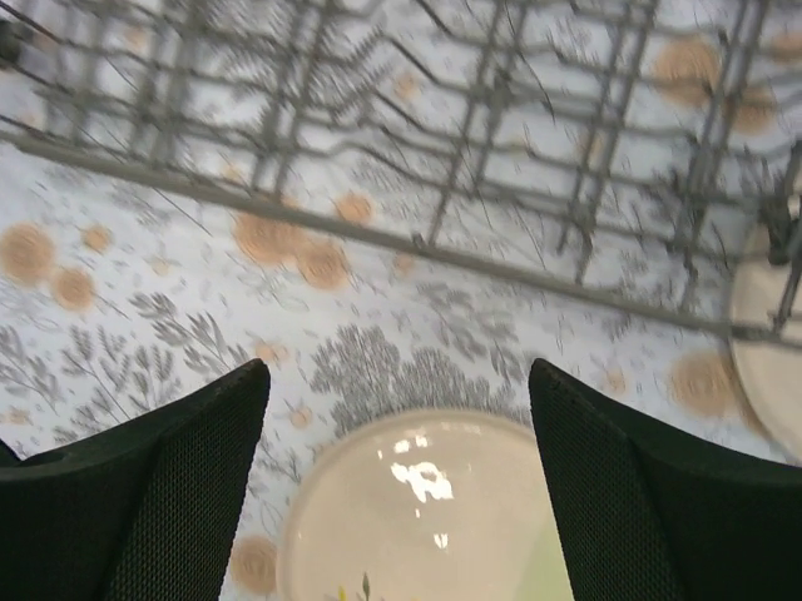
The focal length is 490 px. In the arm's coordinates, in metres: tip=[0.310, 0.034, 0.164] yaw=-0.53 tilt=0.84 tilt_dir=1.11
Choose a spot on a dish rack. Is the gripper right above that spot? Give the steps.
Dish rack: pixel (633, 209)
Spot straight below the gripper: (419, 328)
Gap right in the image ≈ 0.124 m
Gap up in the image ≈ 0.071 m
Image right, in the arm's axes = (cos(yaw), sin(yaw)) = (cos(-0.53), sin(-0.53)) = (0.863, -0.506)
Image up, in the arm's axes = (-sin(yaw), cos(yaw)) = (0.506, 0.863)
Move = gap right · image right + gap up · image up = 0.124 · (0.863, -0.506) + 0.071 · (0.506, 0.863) = (0.143, -0.001) m
New position = tip + move = (0.310, 0.034) + (0.143, -0.001) = (0.453, 0.033) m
Distance to move = √(0.143² + (-0.001)²) = 0.143 m
Lined up (within 0.02 m)? 0.143 ≥ 0.02, so no
